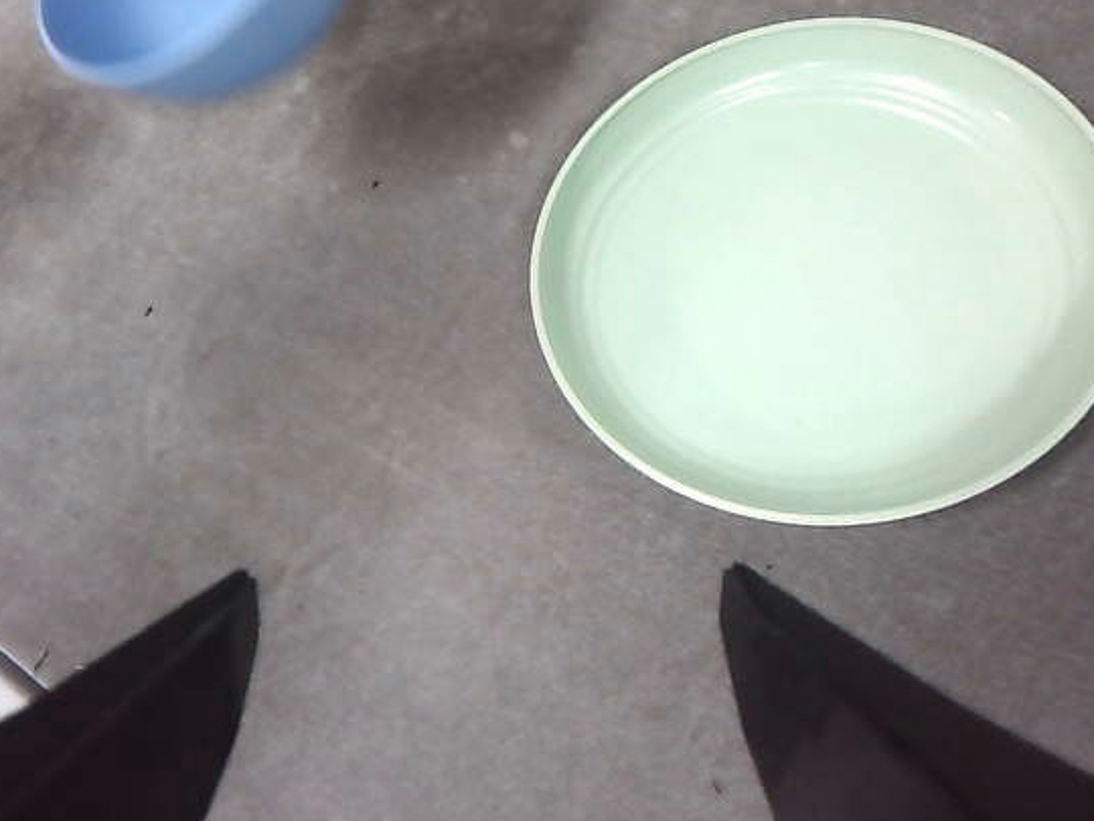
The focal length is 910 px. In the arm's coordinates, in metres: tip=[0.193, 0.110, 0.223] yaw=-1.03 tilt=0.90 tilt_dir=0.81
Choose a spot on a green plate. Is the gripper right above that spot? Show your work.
Green plate: at (825, 260)
Going straight down, the gripper lands at: (686, 751)
Gap right in the picture ~ 0.068 m
Gap up in the picture ~ 0.166 m
Picture right, in the arm's axes = (cos(yaw), sin(yaw)) = (cos(-1.03), sin(-1.03)) = (0.515, -0.857)
Picture up, in the arm's axes = (-sin(yaw), cos(yaw)) = (0.857, 0.515)
Move = gap right * picture right + gap up * picture up = 0.068 * (0.515, -0.857) + 0.166 * (0.857, 0.515) = (0.177, 0.027) m
Goal = tip + move = (0.193, 0.110) + (0.177, 0.027) = (0.370, 0.137) m
Length of the move = sqrt(0.177**2 + 0.027**2) = 0.179 m
Lined up (within 0.02 m)? 0.179 >= 0.02, so no
